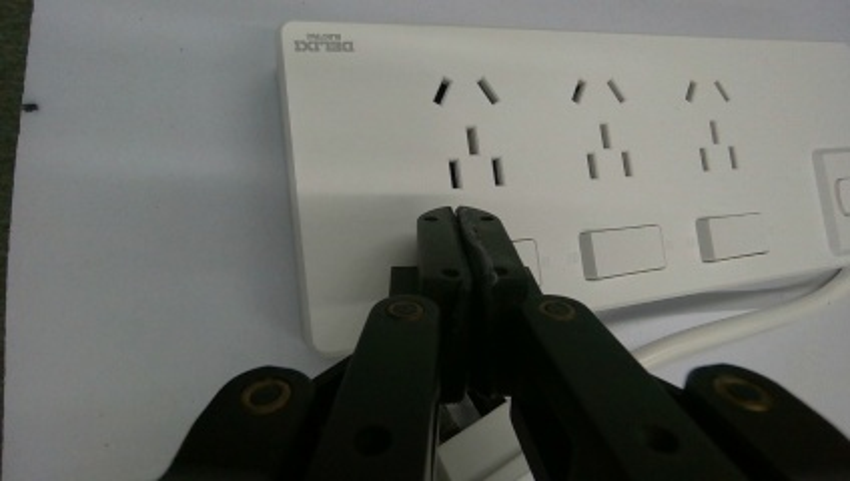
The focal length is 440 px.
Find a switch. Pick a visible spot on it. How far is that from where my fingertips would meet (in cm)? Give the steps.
Where the fingertips would meet: at (464, 265), depth: about 11.2 cm
Switch: at (620, 251), depth: about 12.9 cm
Ahead = object depth - fingertip depth = 12.9 - 11.2 = 1.7 cm
Right of the fingertips: about 4.8 cm
Down from the fingertips: about -0.3 cm
Distance = sqrt(ahead^2 + right^2 + down^2) = sqrt(1.7^2 + 4.8^2 + (-0.3)^2) = 5.1 cm
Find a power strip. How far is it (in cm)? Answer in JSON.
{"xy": [650, 149], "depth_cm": 13.7}
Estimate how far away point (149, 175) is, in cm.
12.1
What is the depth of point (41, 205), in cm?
11.4
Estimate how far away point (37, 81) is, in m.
0.116
